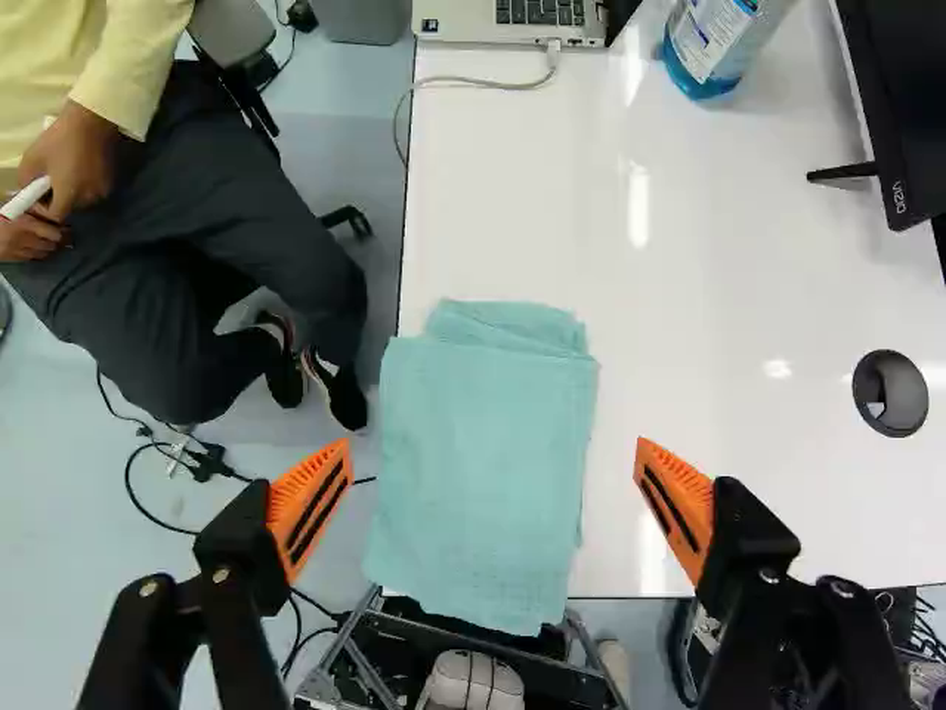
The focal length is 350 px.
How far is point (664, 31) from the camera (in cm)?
41.6
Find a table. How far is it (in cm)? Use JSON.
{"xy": [710, 311], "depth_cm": 35.9}
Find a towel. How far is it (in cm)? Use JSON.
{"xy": [481, 459], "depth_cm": 31.3}
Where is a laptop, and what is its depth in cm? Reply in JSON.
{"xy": [501, 19], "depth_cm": 39.5}
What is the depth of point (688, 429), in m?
0.338
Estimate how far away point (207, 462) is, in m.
1.035
